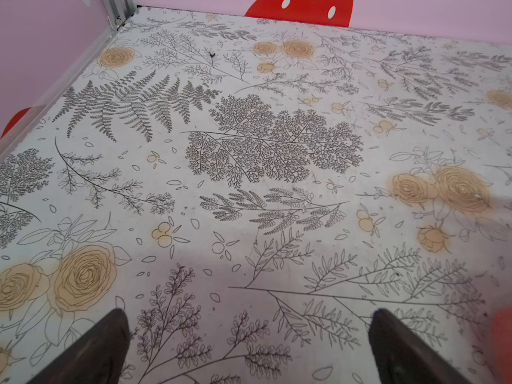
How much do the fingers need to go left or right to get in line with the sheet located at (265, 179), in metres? Roughly 0.011 metres to the right for the sheet located at (265, 179).
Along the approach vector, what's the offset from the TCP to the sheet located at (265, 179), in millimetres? 130 millimetres forward.
